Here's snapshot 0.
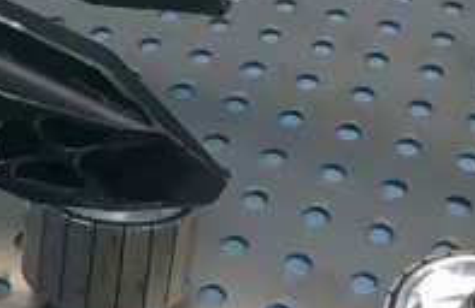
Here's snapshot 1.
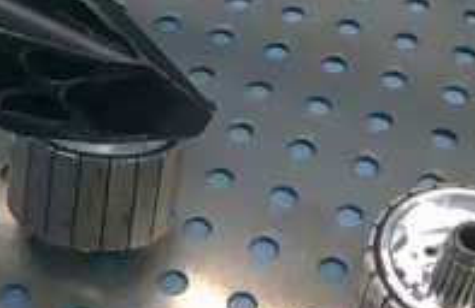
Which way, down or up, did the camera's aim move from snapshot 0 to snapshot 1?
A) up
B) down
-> B
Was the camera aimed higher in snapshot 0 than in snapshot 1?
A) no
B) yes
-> B
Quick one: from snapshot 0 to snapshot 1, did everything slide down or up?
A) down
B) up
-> B
